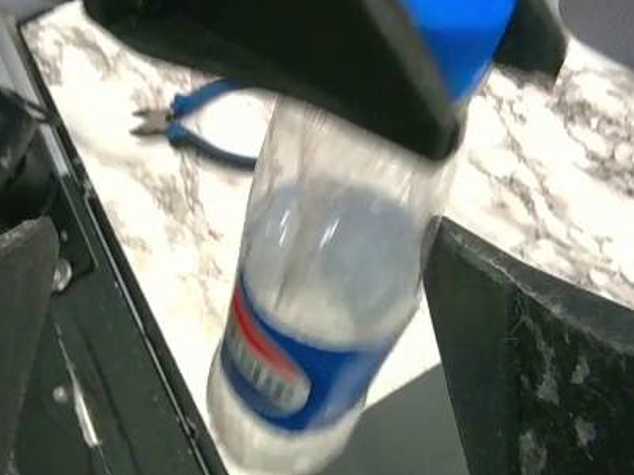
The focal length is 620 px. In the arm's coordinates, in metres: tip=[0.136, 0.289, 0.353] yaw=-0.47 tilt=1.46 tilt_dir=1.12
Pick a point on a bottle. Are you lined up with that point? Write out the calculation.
Bottle: pixel (345, 205)
Spot straight below the gripper: (343, 445)
Error right in the image ≈ 0.027 m
Error up in the image ≈ -0.009 m (measured parallel to the ground, though from here the point appears above the landing spot)
Image right, in the arm's axes = (cos(yaw), sin(yaw)) = (cos(-0.47), sin(-0.47)) = (0.892, -0.453)
Image up, in the arm's axes = (-sin(yaw), cos(yaw)) = (0.453, 0.892)
Move = error right × image right + error up × image up = 0.027 × (0.892, -0.453) + (-0.009) × (0.453, 0.892) = (0.020, -0.020) m
Target = tip + move = (0.136, 0.289) + (0.020, -0.020) = (0.156, 0.269) m
Length of the move = √(0.020² + (-0.020)²) = 0.028 m
Lined up (within 0.02 m)? 0.028 ≥ 0.02, so no
